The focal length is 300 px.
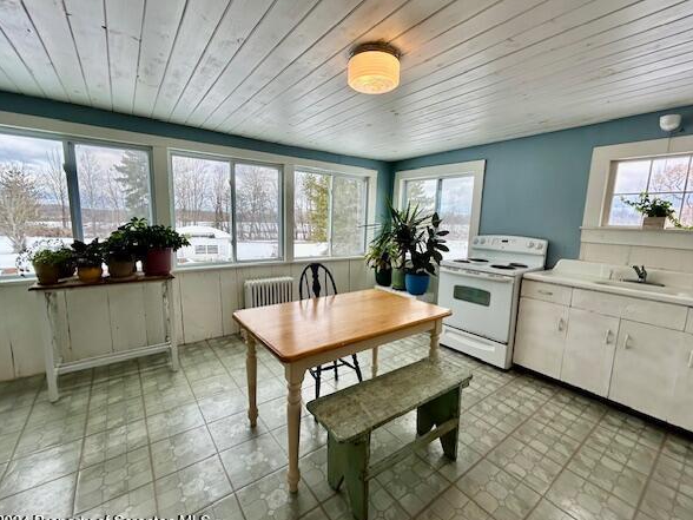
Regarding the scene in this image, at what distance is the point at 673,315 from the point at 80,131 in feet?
15.0

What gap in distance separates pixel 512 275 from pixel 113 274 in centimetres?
332

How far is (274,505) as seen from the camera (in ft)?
4.76

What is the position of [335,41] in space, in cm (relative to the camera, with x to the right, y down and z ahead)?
(-5, -104, 146)

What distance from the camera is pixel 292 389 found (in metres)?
1.43

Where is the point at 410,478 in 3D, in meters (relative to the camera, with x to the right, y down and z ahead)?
(0.35, 1.18, 1.61)

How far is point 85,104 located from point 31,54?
3.00ft

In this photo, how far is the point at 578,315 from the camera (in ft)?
7.61

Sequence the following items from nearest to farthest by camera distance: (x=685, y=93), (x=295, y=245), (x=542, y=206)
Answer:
(x=685, y=93)
(x=542, y=206)
(x=295, y=245)

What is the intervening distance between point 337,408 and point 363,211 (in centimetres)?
342

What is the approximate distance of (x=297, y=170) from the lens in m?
3.84

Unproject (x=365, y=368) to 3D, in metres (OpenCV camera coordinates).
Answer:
(0.19, 1.01, 2.79)

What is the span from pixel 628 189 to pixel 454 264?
154 cm

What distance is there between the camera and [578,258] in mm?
2718

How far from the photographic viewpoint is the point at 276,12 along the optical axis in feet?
4.17

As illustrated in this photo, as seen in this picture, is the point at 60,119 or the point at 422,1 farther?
the point at 60,119

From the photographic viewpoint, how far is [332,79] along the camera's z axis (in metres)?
1.87

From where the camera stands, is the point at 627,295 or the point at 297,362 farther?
the point at 627,295

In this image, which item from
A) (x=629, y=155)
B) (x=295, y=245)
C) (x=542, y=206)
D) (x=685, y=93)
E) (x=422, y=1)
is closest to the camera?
(x=422, y=1)

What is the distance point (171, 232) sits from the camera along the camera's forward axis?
2633 millimetres

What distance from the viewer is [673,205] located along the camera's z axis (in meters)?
2.27

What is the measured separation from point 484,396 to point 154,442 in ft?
7.61
